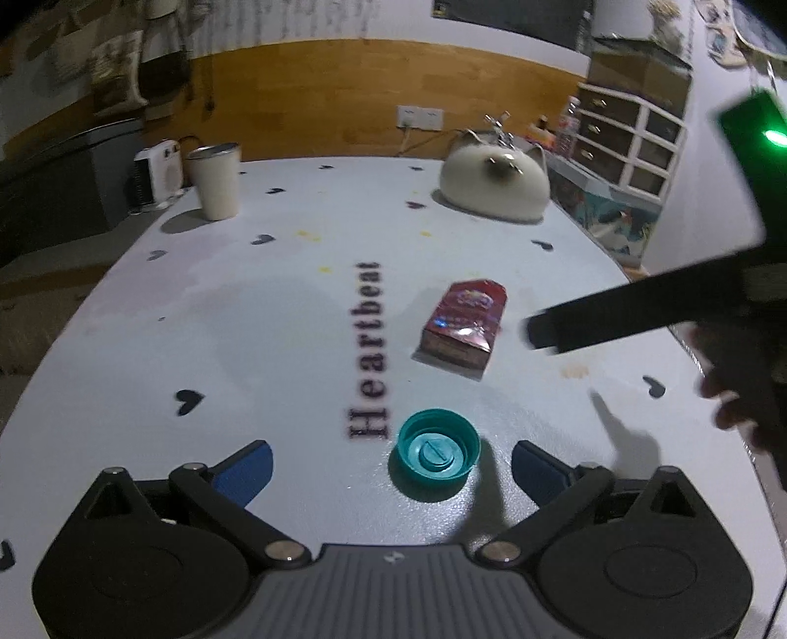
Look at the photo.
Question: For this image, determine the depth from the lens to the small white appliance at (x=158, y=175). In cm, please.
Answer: 97.8 cm

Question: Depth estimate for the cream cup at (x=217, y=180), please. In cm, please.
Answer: 42.3 cm

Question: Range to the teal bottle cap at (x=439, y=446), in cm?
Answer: 22.0 cm

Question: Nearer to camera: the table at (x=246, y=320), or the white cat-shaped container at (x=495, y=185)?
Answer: the table

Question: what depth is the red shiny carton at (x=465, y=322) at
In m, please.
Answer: 0.282 m

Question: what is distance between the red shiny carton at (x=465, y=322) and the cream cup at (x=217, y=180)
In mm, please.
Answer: 397 mm

